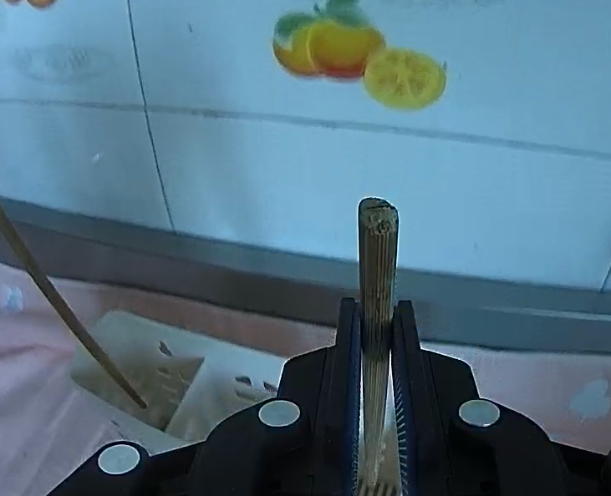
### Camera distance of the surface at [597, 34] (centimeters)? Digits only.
21.8

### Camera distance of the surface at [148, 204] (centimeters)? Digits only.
39.5

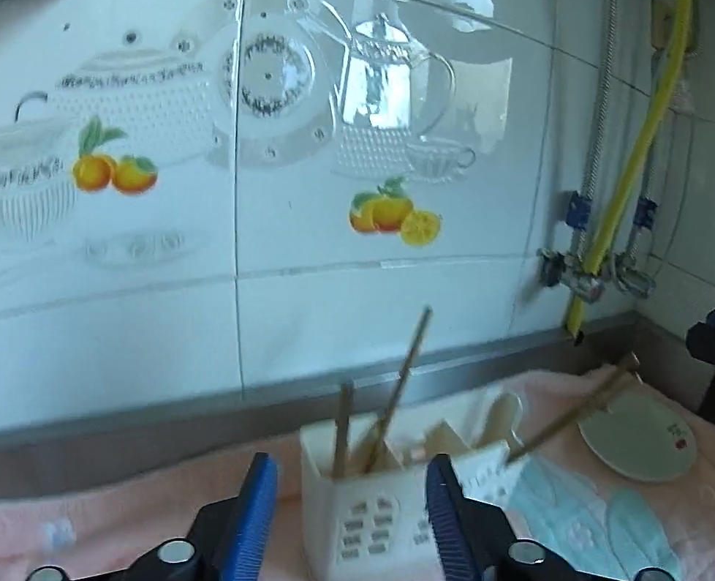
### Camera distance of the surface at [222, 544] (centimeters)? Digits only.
7.6

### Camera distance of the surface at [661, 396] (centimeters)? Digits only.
56.5

